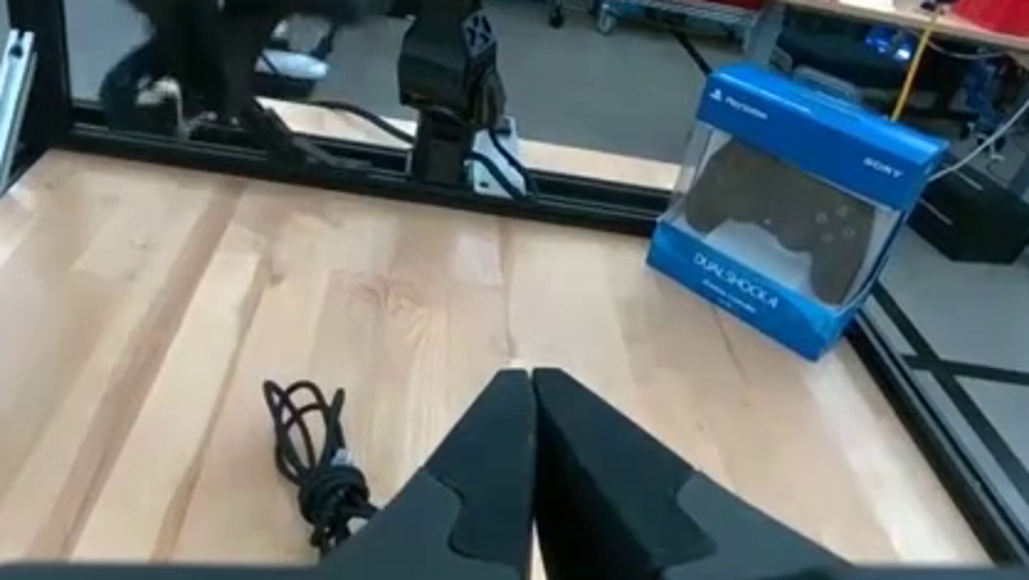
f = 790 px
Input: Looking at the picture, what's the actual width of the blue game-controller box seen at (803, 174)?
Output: 6.8 in
